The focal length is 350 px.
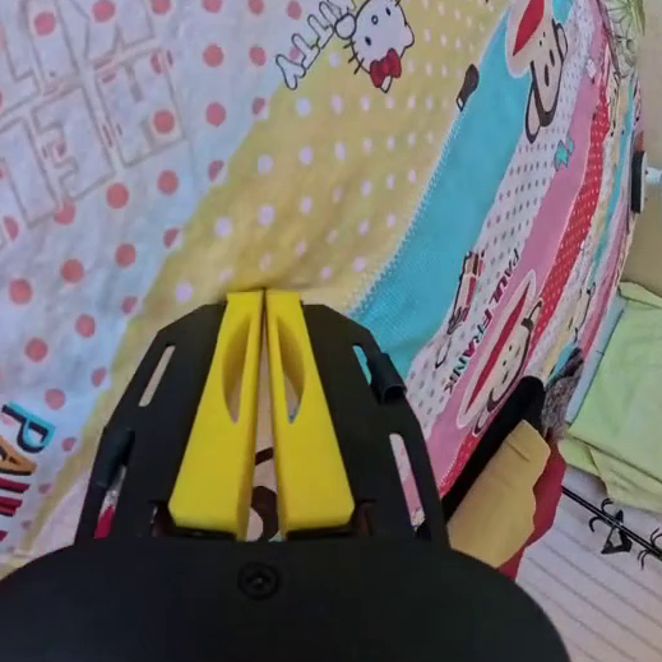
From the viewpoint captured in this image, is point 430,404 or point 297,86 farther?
point 430,404

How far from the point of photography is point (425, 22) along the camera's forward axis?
0.157m

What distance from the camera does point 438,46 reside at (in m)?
0.172

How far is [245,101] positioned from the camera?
0.112 m

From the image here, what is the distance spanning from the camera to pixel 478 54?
20.5cm

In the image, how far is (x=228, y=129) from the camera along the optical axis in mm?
112

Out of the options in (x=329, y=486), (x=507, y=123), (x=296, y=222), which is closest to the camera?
(x=329, y=486)

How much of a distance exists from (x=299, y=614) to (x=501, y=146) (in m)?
0.338

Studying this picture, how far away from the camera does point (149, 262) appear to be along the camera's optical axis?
113 millimetres

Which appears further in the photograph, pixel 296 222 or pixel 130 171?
pixel 296 222

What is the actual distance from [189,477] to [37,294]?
0.268ft

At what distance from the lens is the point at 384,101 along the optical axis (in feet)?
0.517

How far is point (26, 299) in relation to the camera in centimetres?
8.6

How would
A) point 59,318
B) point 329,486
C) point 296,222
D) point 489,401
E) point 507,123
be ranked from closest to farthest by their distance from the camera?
1. point 329,486
2. point 59,318
3. point 296,222
4. point 507,123
5. point 489,401

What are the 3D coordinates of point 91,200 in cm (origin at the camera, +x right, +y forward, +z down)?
(-7.5, 9.1, -4.1)

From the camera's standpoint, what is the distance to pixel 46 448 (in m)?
0.104

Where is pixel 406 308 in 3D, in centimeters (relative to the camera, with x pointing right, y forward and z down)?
(5.0, 23.5, -1.5)

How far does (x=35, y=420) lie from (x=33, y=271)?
57 millimetres

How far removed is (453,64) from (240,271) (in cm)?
19.6

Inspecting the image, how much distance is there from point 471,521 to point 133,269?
20.91 inches

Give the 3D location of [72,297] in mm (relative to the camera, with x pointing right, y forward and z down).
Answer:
(-85, 97, -10)

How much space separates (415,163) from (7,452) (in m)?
0.243

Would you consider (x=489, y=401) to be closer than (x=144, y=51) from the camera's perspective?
No
